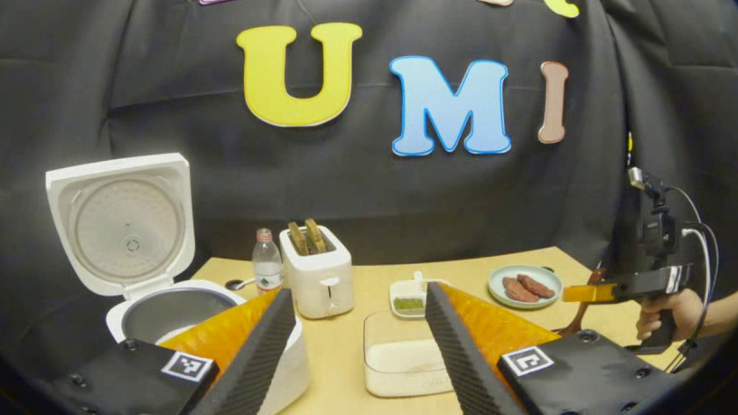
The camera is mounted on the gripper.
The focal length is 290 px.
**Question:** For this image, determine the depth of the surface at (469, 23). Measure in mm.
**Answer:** Around 678 mm.

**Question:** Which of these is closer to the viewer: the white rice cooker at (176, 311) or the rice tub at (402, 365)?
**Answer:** The white rice cooker.

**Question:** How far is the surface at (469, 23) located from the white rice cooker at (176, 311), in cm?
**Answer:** Around 113.4 cm.

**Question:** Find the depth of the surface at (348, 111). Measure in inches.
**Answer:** Around 29.9 in.

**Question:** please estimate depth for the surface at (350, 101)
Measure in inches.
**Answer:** Around 29.6 in.

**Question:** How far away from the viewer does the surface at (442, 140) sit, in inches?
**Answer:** Around 31.6 in.

